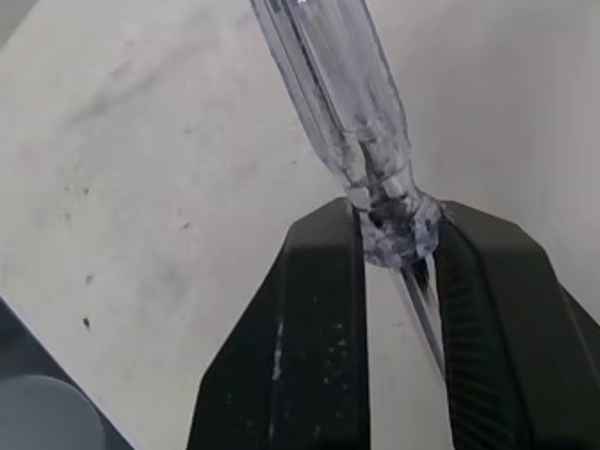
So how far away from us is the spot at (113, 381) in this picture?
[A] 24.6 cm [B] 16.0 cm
B
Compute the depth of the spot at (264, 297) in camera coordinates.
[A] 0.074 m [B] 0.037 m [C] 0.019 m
A
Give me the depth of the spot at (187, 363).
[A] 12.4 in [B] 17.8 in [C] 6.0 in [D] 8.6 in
C
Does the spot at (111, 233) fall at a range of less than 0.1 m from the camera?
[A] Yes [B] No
B
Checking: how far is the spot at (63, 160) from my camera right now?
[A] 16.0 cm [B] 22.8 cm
A
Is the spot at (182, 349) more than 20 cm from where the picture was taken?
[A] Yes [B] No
B
